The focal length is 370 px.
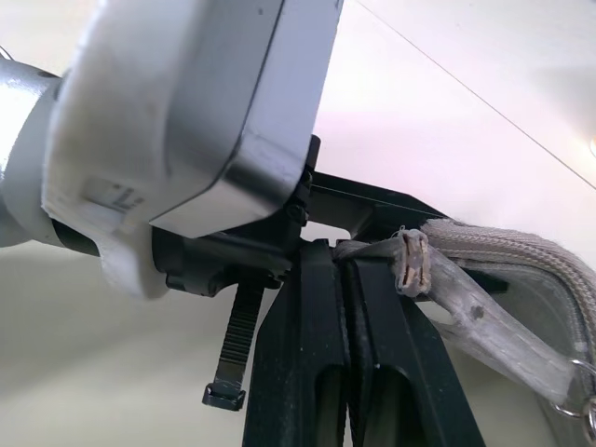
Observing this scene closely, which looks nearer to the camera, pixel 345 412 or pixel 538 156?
pixel 345 412

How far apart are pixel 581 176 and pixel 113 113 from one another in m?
0.330

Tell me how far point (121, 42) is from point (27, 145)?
0.156ft

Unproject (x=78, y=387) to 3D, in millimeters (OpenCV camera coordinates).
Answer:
(-81, 62, 138)

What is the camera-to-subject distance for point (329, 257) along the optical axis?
83 millimetres

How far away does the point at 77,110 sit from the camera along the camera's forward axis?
6.7cm

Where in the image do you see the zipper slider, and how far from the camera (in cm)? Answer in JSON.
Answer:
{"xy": [413, 262], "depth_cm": 7.7}

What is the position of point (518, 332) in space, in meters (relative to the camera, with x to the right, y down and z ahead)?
(0.049, 0.024, 0.079)

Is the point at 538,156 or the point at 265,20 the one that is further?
the point at 538,156

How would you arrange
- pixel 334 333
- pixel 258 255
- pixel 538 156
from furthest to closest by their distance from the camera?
pixel 538 156 → pixel 258 255 → pixel 334 333

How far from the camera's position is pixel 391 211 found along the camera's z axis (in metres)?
0.110

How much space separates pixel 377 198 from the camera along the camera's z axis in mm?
112

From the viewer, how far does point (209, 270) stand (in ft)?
0.323

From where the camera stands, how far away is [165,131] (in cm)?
6.8

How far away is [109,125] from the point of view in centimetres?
6.8

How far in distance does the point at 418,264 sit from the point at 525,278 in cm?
3.5

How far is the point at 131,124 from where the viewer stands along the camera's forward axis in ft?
0.225
